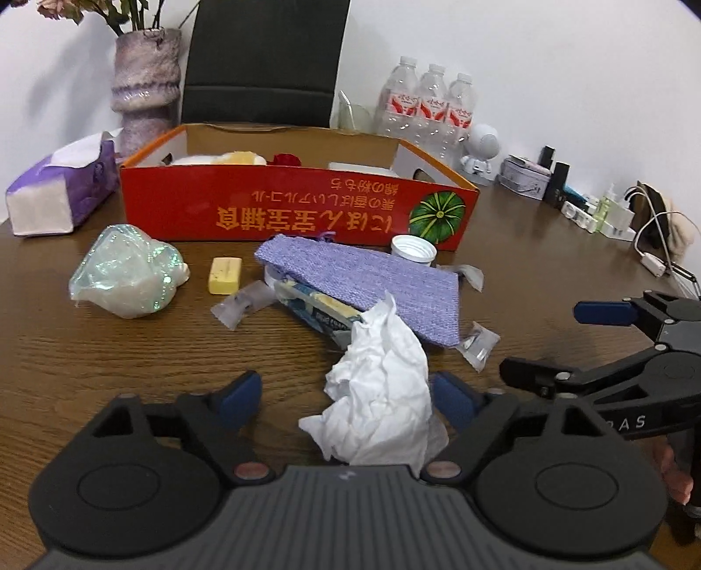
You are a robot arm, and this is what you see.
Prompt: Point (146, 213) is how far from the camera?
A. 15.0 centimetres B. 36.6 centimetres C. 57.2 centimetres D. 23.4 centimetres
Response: D

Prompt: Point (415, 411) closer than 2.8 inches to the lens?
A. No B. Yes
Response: A

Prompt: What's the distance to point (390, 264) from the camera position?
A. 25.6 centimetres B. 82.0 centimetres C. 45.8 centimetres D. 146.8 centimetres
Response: A

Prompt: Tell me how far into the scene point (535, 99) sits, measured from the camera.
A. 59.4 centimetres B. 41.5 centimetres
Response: A

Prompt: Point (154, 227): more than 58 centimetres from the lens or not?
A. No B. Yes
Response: A

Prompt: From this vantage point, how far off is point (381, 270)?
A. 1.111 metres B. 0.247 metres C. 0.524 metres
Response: B

